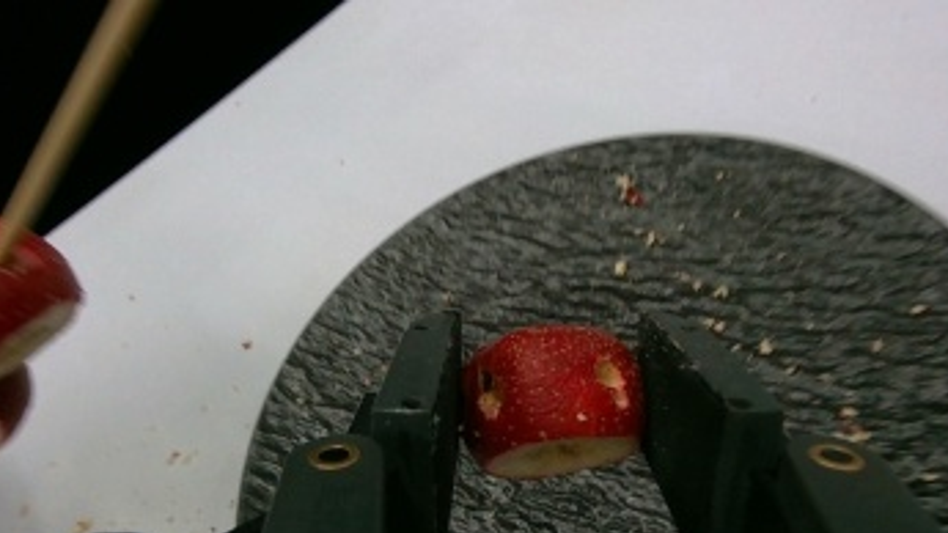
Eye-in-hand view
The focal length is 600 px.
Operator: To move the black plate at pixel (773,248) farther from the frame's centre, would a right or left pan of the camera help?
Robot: Left
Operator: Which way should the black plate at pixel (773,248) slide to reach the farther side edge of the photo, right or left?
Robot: Left
